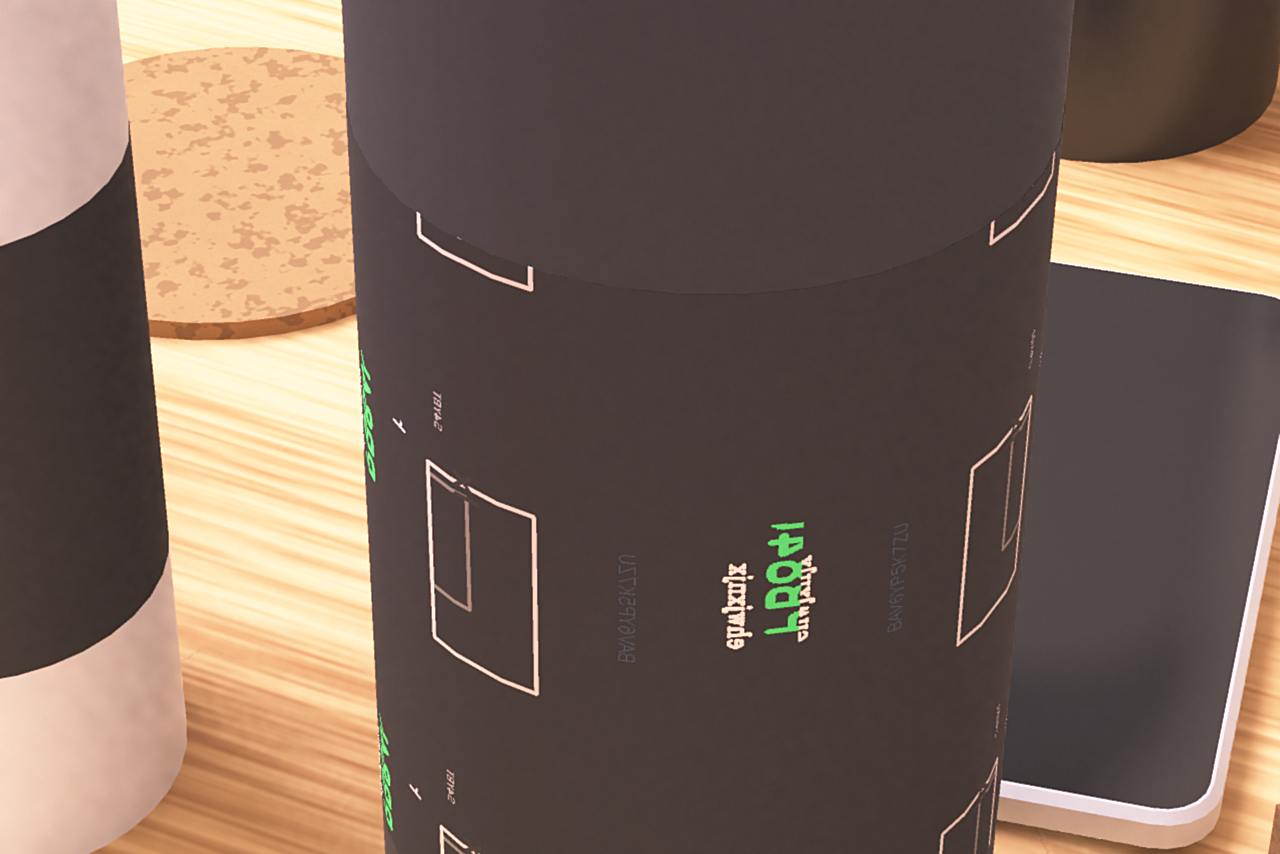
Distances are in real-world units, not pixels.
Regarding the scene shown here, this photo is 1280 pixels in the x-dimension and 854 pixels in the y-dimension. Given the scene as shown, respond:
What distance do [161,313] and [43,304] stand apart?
0.169m

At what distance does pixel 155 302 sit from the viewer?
0.654 m

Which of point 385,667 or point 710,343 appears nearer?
point 710,343

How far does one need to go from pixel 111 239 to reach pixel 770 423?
12.4 centimetres

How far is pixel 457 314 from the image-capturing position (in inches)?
16.19

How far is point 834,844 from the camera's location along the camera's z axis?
0.453m

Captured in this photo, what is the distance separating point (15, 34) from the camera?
1.509 feet

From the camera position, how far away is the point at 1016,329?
0.425 metres

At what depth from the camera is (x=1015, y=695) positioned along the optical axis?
0.562 metres

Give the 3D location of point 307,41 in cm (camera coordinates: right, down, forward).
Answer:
(-7.0, -8.1, 73.6)

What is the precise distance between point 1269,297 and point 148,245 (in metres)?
0.212

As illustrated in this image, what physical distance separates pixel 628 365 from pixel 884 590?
50 mm

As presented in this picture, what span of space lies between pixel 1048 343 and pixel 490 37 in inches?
10.69

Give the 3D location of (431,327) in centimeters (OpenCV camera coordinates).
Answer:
(-2.5, -1.2, 41.6)

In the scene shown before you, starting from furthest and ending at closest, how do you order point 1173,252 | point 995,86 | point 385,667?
point 1173,252
point 385,667
point 995,86

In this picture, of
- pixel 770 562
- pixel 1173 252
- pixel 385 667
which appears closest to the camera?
pixel 770 562

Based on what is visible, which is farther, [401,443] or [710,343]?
[401,443]

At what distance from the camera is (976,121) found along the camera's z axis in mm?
396

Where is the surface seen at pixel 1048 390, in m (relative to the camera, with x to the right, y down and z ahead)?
(0.073, -0.007, 0.627)

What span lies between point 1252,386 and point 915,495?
0.719 ft

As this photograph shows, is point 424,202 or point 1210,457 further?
point 1210,457

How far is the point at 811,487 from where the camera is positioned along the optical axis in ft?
1.361

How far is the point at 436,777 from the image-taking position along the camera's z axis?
46.3cm
